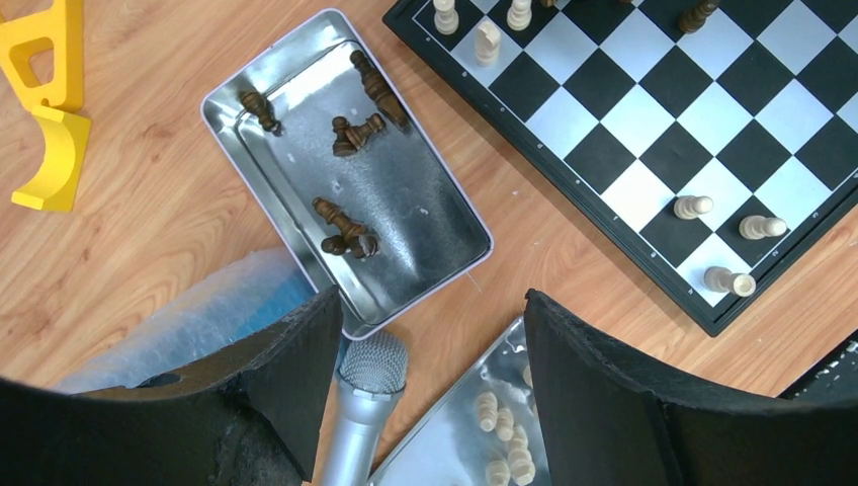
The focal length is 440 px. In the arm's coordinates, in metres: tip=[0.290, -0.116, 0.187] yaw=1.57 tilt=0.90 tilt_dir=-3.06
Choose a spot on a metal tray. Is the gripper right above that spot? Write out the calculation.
Metal tray: at (392, 184)
Where the gripper would land: (455, 275)
Error right in the picture ≈ -0.050 m
Error up in the picture ≈ 0.064 m
Picture right, in the arm's axes = (cos(yaw), sin(yaw)) = (cos(1.57), sin(1.57)) = (0.001, 1.000)
Picture up, in the arm's axes = (-sin(yaw), cos(yaw)) = (-1.000, 0.001)
Move = error right * picture right + error up * picture up = -0.050 * (0.001, 1.000) + 0.064 * (-1.000, 0.001) = (-0.064, -0.050) m
New position = tip + move = (0.290, -0.116) + (-0.064, -0.050) = (0.226, -0.166) m
Length of the move = sqrt((-0.064)^2 + (-0.050)^2) = 0.081 m
Lined up (within 0.02 m)? 0.081 >= 0.02, so no
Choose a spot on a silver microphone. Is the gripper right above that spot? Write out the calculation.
Silver microphone: at (370, 374)
Where the gripper would land: (455, 275)
Error right in the picture ≈ -0.055 m
Error up in the picture ≈ -0.065 m
Picture right, in the arm's axes = (cos(yaw), sin(yaw)) = (cos(1.57), sin(1.57)) = (0.001, 1.000)
Picture up, in the arm's axes = (-sin(yaw), cos(yaw)) = (-1.000, 0.001)
Move = error right * picture right + error up * picture up = -0.055 * (0.001, 1.000) + (-0.065) * (-1.000, 0.001) = (0.065, -0.055) m
New position = tip + move = (0.290, -0.116) + (0.065, -0.055) = (0.355, -0.171) m
Length of the move = sqrt(0.065^2 + (-0.055)^2) = 0.085 m
Lined up (within 0.02 m)? 0.085 >= 0.02, so no
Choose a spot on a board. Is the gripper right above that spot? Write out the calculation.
Board: at (654, 113)
Where the gripper would land: (455, 275)
Error right in the picture ≈ 0.131 m
Error up in the picture ≈ 0.109 m
Picture right, in the arm's axes = (cos(yaw), sin(yaw)) = (cos(1.57), sin(1.57)) = (0.001, 1.000)
Picture up, in the arm's axes = (-sin(yaw), cos(yaw)) = (-1.000, 0.001)
Move = error right * picture right + error up * picture up = 0.131 * (0.001, 1.000) + 0.109 * (-1.000, 0.001) = (-0.109, 0.131) m
New position = tip + move = (0.290, -0.116) + (-0.109, 0.131) = (0.181, 0.015) m
Length of the move = sqrt((-0.109)^2 + 0.131^2) = 0.170 m
Lined up (within 0.02 m)? 0.170 >= 0.02, so no
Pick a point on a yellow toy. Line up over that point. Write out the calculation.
Yellow toy: at (46, 194)
Where the gripper would land: (455, 275)
Error right in the picture ≈ -0.309 m
Error up in the picture ≈ 0.055 m
Picture right, in the arm's axes = (cos(yaw), sin(yaw)) = (cos(1.57), sin(1.57)) = (0.001, 1.000)
Picture up, in the arm's axes = (-sin(yaw), cos(yaw)) = (-1.000, 0.001)
Move = error right * picture right + error up * picture up = -0.309 * (0.001, 1.000) + 0.055 * (-1.000, 0.001) = (-0.055, -0.309) m
New position = tip + move = (0.290, -0.116) + (-0.055, -0.309) = (0.235, -0.425) m
Length of the move = sqrt((-0.055)^2 + (-0.309)^2) = 0.314 m
Already lined up (within 0.02 m)? 0.314 >= 0.02, so no
